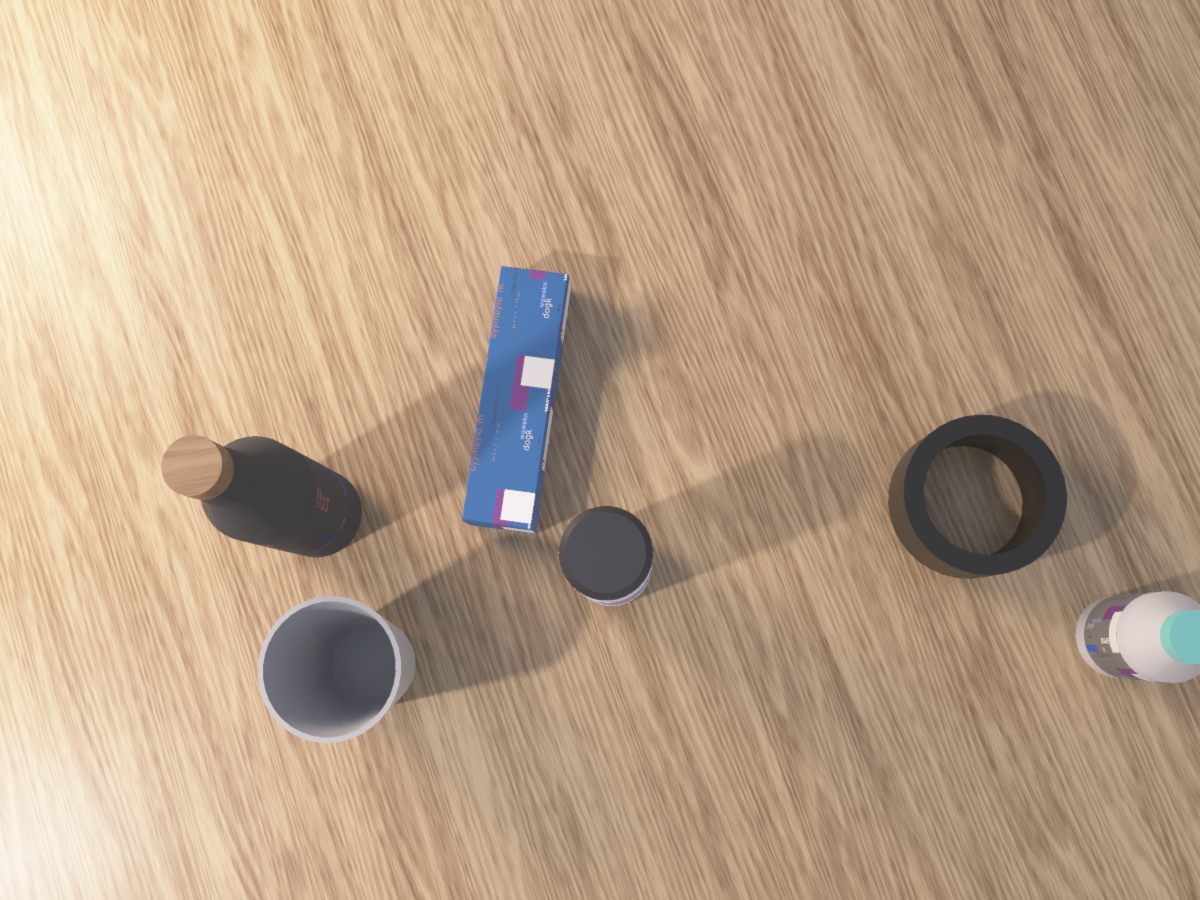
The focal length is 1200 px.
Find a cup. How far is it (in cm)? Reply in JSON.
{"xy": [333, 669], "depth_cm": 79.0}
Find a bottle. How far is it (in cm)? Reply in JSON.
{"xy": [265, 493], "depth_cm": 64.1}
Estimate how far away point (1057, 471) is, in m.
0.750
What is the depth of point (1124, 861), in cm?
75.9
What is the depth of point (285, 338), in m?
0.830
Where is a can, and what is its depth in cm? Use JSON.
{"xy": [606, 555], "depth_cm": 66.6}
